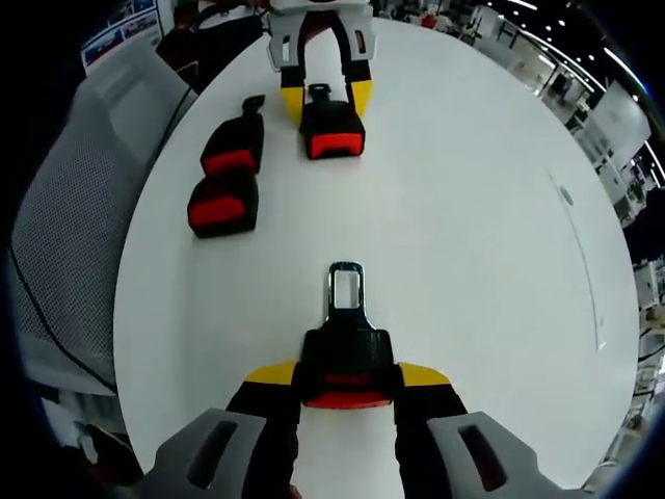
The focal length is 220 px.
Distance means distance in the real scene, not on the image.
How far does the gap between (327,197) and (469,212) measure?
132 mm

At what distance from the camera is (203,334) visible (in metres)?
0.132

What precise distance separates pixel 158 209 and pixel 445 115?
14.68 inches

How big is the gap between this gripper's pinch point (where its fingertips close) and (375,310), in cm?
3.9

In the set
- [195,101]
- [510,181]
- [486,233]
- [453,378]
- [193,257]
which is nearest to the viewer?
[453,378]

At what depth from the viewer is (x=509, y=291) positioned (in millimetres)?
155

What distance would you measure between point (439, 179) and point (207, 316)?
233 mm

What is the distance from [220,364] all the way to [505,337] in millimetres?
226

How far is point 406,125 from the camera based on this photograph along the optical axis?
21.8cm

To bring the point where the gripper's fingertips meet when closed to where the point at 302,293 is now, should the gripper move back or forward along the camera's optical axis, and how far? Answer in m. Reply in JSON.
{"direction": "forward", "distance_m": 0.022}

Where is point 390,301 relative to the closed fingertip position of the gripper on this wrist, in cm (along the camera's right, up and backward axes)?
(3.1, 3.2, -2.3)

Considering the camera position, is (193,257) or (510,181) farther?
(510,181)

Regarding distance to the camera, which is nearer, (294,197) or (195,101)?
(294,197)

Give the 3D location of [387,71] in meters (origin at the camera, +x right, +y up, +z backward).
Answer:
(0.084, 0.335, -0.283)

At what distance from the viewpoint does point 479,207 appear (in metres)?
0.183

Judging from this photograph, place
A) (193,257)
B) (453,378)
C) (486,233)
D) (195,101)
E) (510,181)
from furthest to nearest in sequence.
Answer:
(195,101) → (510,181) → (486,233) → (193,257) → (453,378)

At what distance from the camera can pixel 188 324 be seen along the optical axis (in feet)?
0.435

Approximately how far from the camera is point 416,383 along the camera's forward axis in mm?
81

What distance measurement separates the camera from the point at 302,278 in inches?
5.93

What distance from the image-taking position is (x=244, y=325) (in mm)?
137

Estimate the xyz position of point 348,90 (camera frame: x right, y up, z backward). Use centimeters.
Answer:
(0.9, 16.6, -17.3)

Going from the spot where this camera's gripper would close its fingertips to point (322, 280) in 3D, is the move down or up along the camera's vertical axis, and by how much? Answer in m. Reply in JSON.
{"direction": "up", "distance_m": 0.047}

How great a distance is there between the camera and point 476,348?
0.138 metres

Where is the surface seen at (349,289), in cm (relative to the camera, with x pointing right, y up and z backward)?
(0.7, -2.1, -14.8)

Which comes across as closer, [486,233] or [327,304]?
[327,304]

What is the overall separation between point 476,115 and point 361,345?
381 millimetres

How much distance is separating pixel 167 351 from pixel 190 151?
0.703ft
